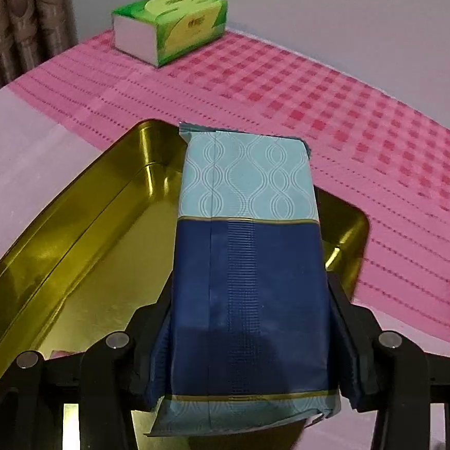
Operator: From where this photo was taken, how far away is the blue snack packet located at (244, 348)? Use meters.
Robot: 0.085 meters.
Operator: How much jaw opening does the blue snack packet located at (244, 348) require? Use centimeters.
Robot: 5.0 centimeters.
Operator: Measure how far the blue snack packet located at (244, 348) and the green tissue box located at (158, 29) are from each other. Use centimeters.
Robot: 35.1 centimeters.
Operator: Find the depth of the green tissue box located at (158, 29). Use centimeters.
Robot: 32.0 centimeters.
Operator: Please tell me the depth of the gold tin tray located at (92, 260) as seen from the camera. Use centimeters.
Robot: 19.8 centimeters.
